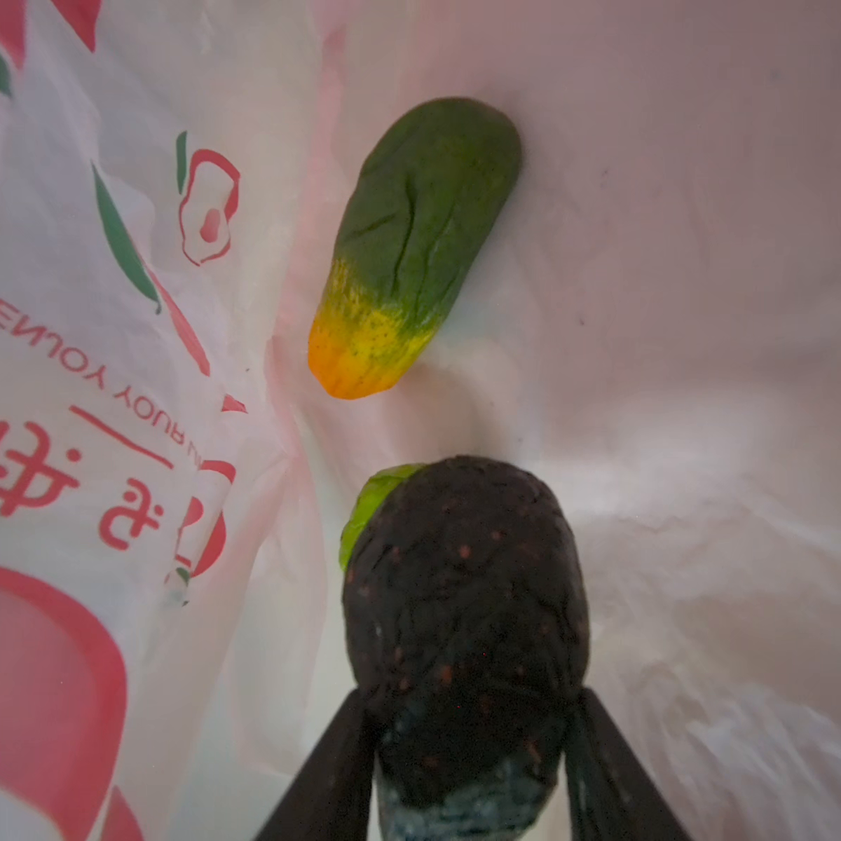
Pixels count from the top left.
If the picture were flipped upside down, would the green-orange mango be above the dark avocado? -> No.
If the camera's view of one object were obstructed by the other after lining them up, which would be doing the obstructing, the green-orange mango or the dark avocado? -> The dark avocado.
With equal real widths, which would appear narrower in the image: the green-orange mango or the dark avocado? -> The green-orange mango.
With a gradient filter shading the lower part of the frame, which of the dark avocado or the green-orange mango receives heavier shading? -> The dark avocado.
